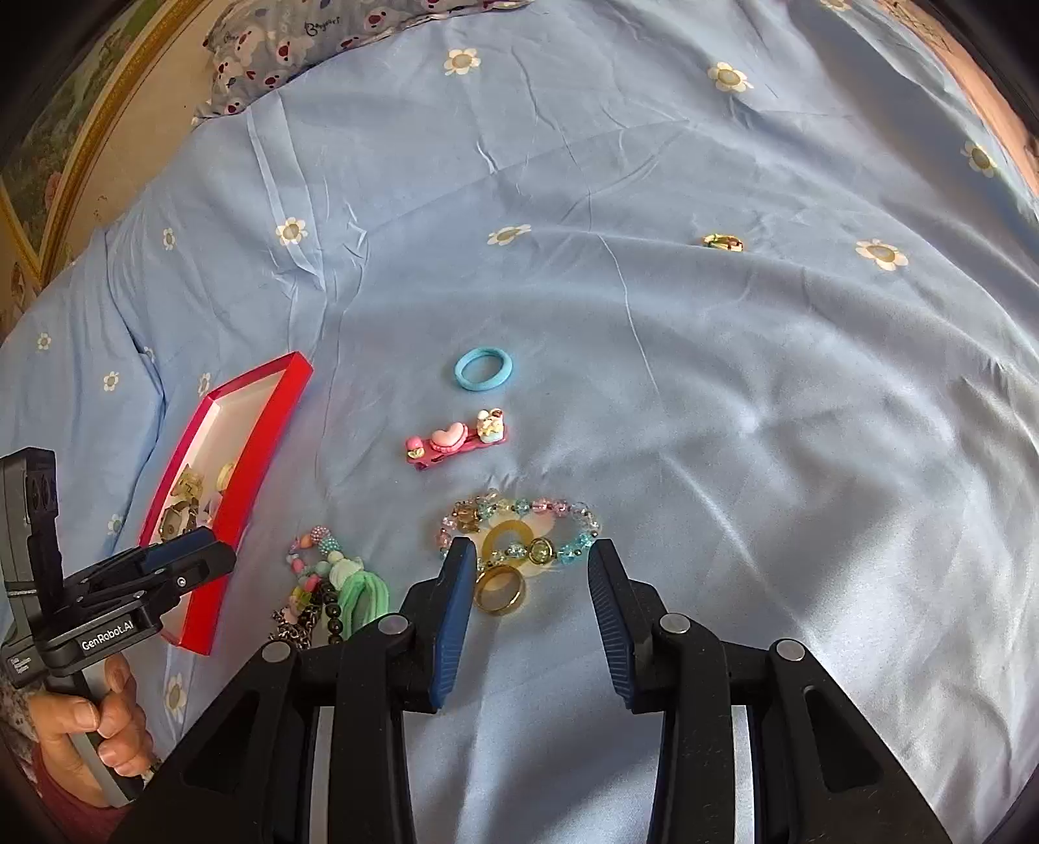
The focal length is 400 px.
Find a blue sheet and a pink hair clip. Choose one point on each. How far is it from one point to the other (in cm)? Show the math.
Blue sheet: at (799, 432), depth ≈ 14.5 cm
Pink hair clip: at (456, 441), depth ≈ 21.3 cm
Gap across the image ≈ 15.7 cm
Depth gap = 21.3 - 14.5 = 6.8 cm
Distance = √(gap across the image² + depth gap²) = √(15.7² + 6.8²) = 17.1 cm
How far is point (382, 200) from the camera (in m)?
0.416
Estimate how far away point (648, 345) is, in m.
0.202
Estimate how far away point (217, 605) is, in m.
0.212
